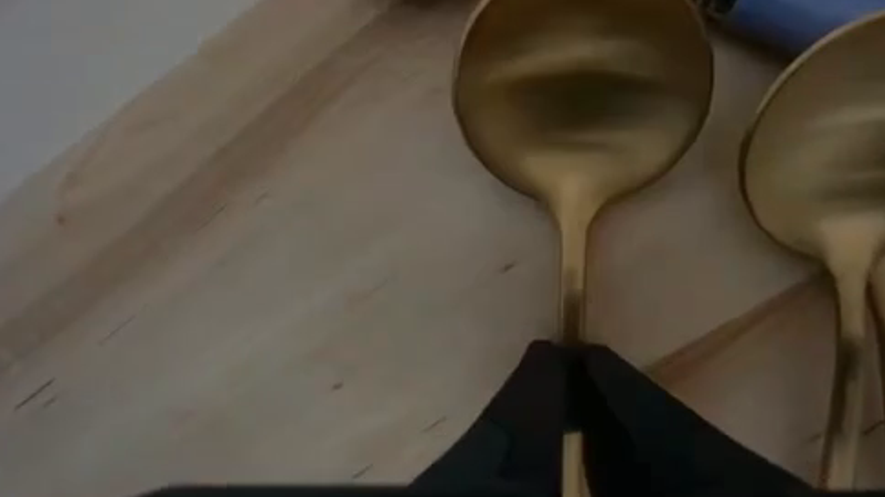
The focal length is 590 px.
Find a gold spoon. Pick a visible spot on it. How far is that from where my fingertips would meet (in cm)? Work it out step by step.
Where the fingertips would meet: at (578, 375), depth ≈ 11.0 cm
Gold spoon: at (586, 63), depth ≈ 8.9 cm
Ahead = object depth − fingertip depth = 8.9 − 11.0 = -2.1 cm
Right of the fingertips ≈ -0.1 cm
Down from the fingertips ≈ -5.1 cm
Distance = √(ahead² + right² + down²) = √((-2.1)² + (-0.1)² + (-5.1)²) = 5.5 cm
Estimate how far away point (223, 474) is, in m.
0.114
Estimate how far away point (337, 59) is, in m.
0.099
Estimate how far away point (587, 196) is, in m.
0.094
